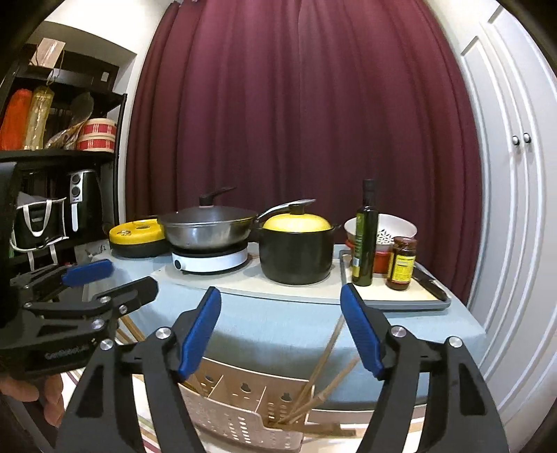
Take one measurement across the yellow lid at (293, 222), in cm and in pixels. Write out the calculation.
Physical span ≈ 17.5 cm
Edges: (264, 222), (328, 222)
Apparent span = 328 - 264 = 64 px
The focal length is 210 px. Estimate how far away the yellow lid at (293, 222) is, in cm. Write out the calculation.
Depth = focal length · physical span / apparent span = 210 · 17.5 / 64 = 57.4 cm
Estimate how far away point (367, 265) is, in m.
0.503
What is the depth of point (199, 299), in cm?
50.7
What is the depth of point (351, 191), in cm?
83.4
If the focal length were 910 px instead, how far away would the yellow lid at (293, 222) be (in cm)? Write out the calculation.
Depth = focal length · physical span / apparent span = 910 · 17.5 / 64 = 248.8 cm
